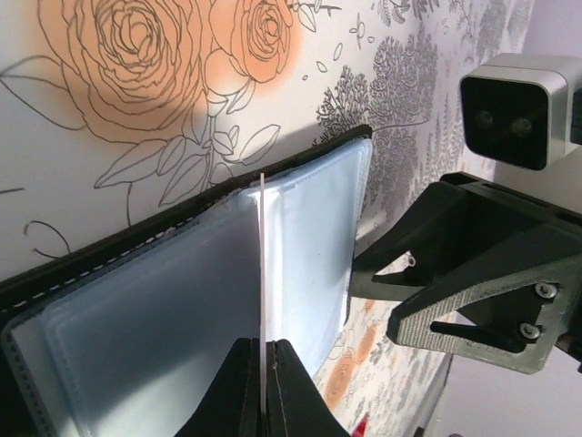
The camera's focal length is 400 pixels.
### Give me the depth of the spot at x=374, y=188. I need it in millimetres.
208

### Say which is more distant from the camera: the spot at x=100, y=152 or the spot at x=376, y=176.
spot at x=376, y=176

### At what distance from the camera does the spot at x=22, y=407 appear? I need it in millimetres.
66

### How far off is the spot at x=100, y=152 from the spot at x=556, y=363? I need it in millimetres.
827

